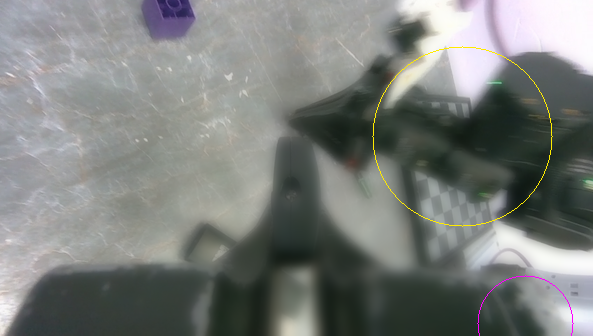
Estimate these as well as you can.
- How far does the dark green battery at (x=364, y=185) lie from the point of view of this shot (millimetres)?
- 456 mm
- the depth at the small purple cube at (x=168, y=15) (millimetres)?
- 271 mm
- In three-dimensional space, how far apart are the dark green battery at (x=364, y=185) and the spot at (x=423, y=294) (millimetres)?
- 432 mm
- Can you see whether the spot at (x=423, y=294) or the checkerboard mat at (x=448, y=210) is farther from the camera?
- the checkerboard mat at (x=448, y=210)
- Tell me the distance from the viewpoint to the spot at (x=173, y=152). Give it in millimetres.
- 295 mm
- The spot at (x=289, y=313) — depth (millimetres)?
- 342 mm
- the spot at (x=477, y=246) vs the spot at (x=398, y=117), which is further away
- the spot at (x=477, y=246)
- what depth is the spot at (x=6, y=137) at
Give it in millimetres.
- 221 mm
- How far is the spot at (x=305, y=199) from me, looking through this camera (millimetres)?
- 87 mm
